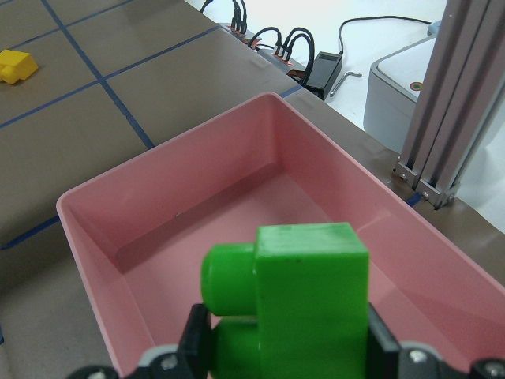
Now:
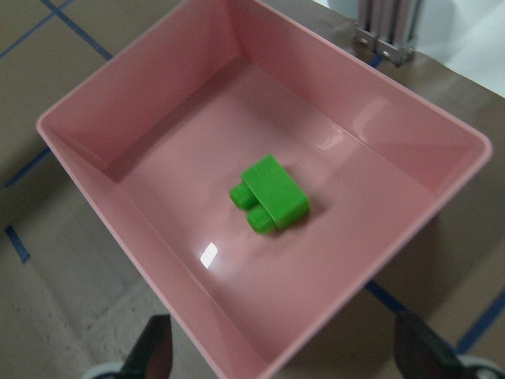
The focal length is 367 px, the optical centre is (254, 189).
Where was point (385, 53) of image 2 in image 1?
[425, 194]
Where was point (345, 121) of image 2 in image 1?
[379, 257]
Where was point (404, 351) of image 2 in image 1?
on the gripper
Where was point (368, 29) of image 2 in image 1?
[411, 167]
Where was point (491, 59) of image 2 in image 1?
out of view
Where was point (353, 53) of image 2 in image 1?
[390, 185]
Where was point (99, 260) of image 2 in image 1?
[81, 363]
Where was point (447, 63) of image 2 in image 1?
[481, 211]
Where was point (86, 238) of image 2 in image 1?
[72, 331]
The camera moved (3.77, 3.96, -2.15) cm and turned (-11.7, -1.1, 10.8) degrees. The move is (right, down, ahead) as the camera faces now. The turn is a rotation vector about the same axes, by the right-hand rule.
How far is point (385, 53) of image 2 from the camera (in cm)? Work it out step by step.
Same point in image 1: (425, 194)
Lens distortion: small
Without the rotation = (425, 194) rotated by (11.7, 1.1, -10.8) degrees = (429, 84)
Disparity in x = 429 - 385 = 44 px
Pixels from centre = 429 - 254 = 175 px
Depth = (focal length * move right - pixels from centre * move ahead) / disparity = (367 * 3.77 - 175 * (-2.15)) / 44 = (1383.59 - (-376.25)) / 44 = 1759.84 / 44 = 40.0 cm
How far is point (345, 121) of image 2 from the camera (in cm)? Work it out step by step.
Same point in image 1: (379, 257)
Lens distortion: small
Without the rotation = (379, 257) rotated by (11.7, 1.1, -10.8) degrees = (389, 157)
Disparity in x = 389 - 345 = 44 px
Pixels from centre = 389 - 254 = 135 px
Depth = (focal length * move right - pixels from centre * move ahead) / disparity = (367 * 3.77 - 135 * (-2.15)) / 44 = (1383.59 - (-290.25)) / 44 = 1673.84 / 44 = 38.0 cm
